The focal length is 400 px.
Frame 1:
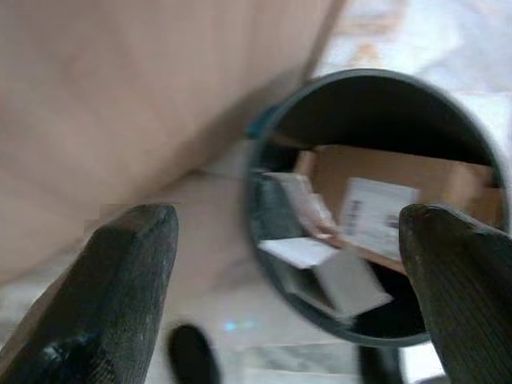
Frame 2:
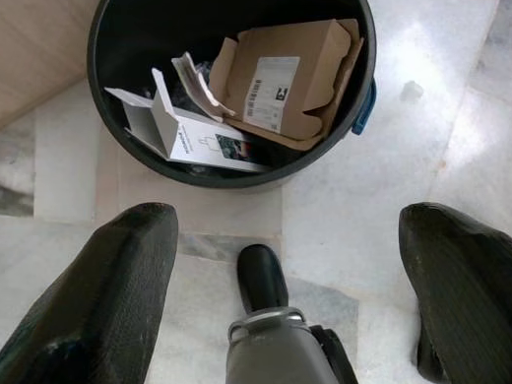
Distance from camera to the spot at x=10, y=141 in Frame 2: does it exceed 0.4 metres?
Yep
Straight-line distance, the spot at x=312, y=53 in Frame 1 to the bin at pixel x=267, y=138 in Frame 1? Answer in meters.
The distance separating the spot at x=312, y=53 in Frame 1 and the bin at pixel x=267, y=138 in Frame 1 is roughly 0.132 metres.
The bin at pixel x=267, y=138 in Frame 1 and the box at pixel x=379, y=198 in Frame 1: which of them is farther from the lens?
Comparing how far the bin at pixel x=267, y=138 in Frame 1 and the box at pixel x=379, y=198 in Frame 1 are from the camera, the farther is the box.
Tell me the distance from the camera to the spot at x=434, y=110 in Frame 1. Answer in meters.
The camera is separated from the spot at x=434, y=110 in Frame 1 by 0.454 metres.
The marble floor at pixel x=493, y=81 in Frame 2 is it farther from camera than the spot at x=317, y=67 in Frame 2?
Yep
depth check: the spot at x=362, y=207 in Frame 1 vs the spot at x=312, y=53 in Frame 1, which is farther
Of the pair the spot at x=362, y=207 in Frame 1 and the spot at x=312, y=53 in Frame 1, the one farther out is the spot at x=362, y=207 in Frame 1.
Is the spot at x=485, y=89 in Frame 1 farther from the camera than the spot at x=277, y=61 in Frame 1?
Yep
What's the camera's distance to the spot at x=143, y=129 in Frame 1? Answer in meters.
The distance from the camera to the spot at x=143, y=129 in Frame 1 is 0.350 metres.
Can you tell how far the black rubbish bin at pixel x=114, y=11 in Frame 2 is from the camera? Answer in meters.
From the look of it, the black rubbish bin at pixel x=114, y=11 in Frame 2 is 0.425 metres from the camera.
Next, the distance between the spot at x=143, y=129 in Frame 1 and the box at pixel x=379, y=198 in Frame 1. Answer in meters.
The estimated distance from the box at pixel x=379, y=198 in Frame 1 to the spot at x=143, y=129 in Frame 1 is 0.314 metres.
